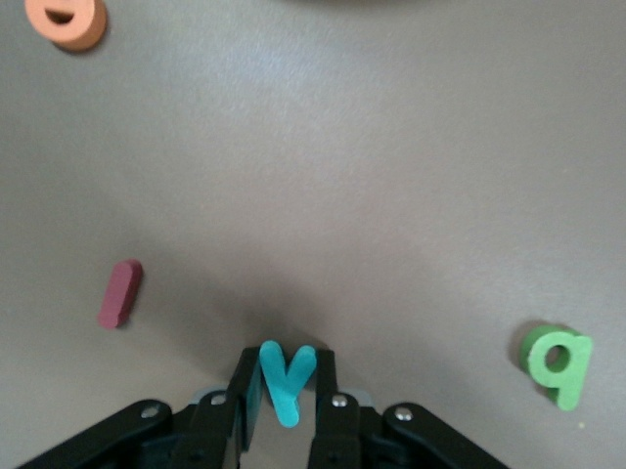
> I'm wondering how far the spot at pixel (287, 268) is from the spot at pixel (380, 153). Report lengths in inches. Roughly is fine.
Roughly 2 in
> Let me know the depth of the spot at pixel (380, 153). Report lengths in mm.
Roughly 151 mm
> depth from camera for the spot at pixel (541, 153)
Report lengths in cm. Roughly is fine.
Roughly 15 cm
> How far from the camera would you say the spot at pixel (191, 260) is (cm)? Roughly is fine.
Roughly 15 cm
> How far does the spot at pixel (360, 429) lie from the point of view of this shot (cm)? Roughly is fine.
Roughly 11 cm
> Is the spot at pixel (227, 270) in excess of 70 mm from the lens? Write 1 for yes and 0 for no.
1
